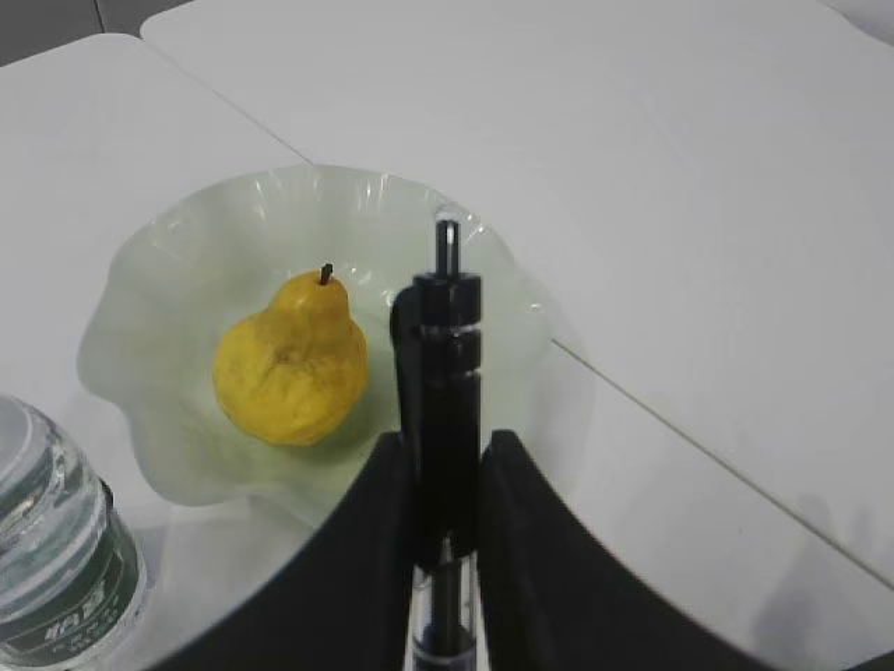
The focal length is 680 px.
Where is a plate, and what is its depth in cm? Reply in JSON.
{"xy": [169, 267], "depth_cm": 36.1}
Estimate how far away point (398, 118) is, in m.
0.541
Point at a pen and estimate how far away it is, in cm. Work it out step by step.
Pixel: (444, 379)
Endpoints: (404, 445), (479, 445)
Size in pixels = 479 − 404 = 75 px
True size ≈ 1.2 cm
Distance = focal length × true size / size in pixels = 680 × 1.2 / 75 = 10.9 cm
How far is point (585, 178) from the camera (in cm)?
52.4
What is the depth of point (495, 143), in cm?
53.7
